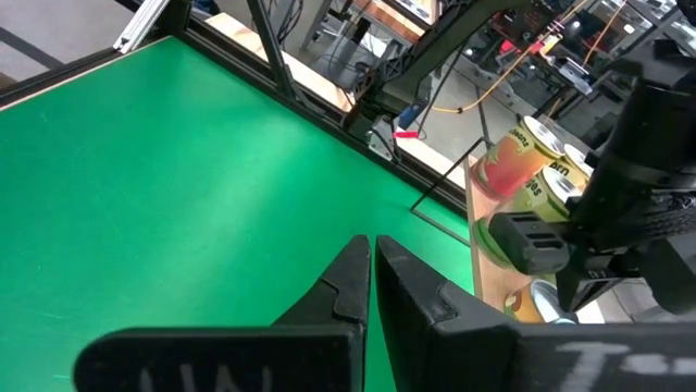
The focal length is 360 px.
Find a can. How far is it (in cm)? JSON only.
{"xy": [527, 148], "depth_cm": 43.2}
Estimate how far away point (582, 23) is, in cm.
346.8
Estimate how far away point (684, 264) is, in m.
0.216
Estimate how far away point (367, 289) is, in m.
0.074
